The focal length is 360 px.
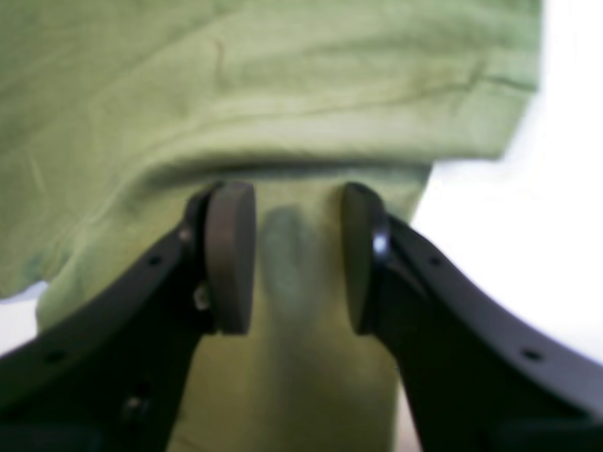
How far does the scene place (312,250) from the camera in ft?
0.367

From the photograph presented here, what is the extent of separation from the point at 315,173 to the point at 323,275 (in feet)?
0.104

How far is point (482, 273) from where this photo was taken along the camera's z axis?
10.6 cm

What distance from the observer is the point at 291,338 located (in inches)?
4.41

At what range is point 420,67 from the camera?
4.37 inches

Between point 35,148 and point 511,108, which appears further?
point 35,148

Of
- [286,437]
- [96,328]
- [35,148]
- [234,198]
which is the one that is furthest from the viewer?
[35,148]

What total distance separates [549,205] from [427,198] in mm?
32

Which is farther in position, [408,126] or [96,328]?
[408,126]

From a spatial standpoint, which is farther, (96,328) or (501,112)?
(501,112)

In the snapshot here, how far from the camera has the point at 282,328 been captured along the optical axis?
0.113m

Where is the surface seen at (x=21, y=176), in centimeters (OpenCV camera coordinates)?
(-15.2, -2.7, 19.2)

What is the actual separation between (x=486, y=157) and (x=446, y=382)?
0.068 metres

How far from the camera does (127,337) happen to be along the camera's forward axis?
0.063 meters

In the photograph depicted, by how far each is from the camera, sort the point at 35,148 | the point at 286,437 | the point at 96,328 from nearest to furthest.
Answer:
the point at 96,328, the point at 286,437, the point at 35,148

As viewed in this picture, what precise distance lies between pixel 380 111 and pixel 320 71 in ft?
0.088

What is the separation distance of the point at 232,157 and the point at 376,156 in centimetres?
4.7

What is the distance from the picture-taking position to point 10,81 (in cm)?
19.5

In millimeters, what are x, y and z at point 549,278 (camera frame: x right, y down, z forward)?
(68, 14, 99)

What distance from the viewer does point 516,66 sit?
102 mm

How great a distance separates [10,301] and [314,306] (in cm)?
18.6

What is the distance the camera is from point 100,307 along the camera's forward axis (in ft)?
0.220

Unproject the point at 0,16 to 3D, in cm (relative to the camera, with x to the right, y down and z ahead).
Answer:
(-17.0, -11.9, 19.8)
